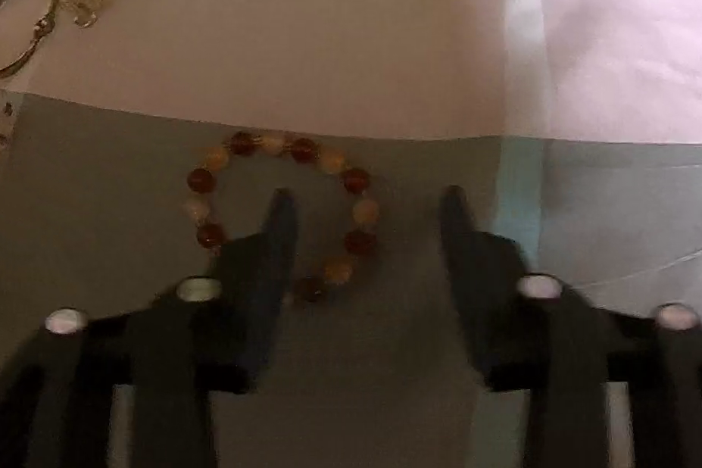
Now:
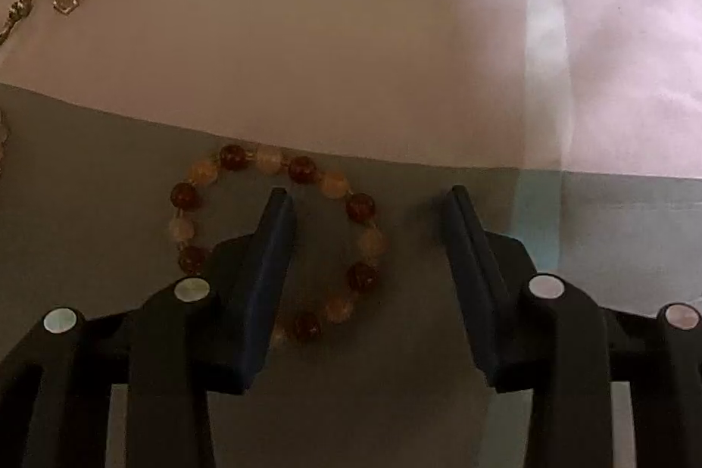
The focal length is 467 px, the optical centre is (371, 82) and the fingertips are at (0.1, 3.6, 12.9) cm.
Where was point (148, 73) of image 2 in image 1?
[164, 75]
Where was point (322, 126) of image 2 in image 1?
[321, 112]
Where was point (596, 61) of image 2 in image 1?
[572, 37]
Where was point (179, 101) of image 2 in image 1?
[192, 98]
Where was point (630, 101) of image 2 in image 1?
[607, 73]
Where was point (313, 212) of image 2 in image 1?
[313, 189]
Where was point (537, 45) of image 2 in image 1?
[515, 25]
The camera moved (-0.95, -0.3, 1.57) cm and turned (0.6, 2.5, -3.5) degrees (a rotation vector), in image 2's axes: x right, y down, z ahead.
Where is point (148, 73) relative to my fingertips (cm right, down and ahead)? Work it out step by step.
In image 1: (164, 75)
Lens distortion: too large to triangulate
Estimated depth ~ 14.2 cm
Right of the camera ~ -7.4 cm
Down from the camera ~ -0.3 cm
Offset = (right, down, depth) - fingertips = (-7.4, -0.3, 14.2) - (0.1, 3.6, 12.9) = (-7.5, -3.9, 1.3) cm
Is that point where the fingertips would close? no
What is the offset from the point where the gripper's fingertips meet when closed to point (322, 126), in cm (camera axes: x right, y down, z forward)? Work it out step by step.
In image 1: (321, 112)
Lens distortion: small
Corrected for the turn = (321, 112) rotated by (-0.6, -2.5, 3.5) degrees = (298, 113)
Disparity in x = 298 - 322 = -24 px
Pixels from centre = 298 - 371 = -73 px
Depth = (focal length * move right - pixels from centre * move ahead) / disparity = (467 * (-0.95) - (-73) * 1.57) / (-24) = (-443.65 - (-114.61)) / (-24) = -329.04 / (-24) = 13.7 cm
Right of the camera = (x - centre x) * depth / focal length = (322 - 371) * 13.7 / 467 = -1.4 cm
Down from the camera = (y - centre y) * depth / focal length = (126 - 82) * 13.7 / 467 = 1.3 cm
Offset = (right, down, depth) - fingertips = (-1.4, 1.3, 13.7) - (0.1, 3.6, 12.9) = (-1.5, -2.3, 0.8) cm
Is that point where the fingertips would close? no
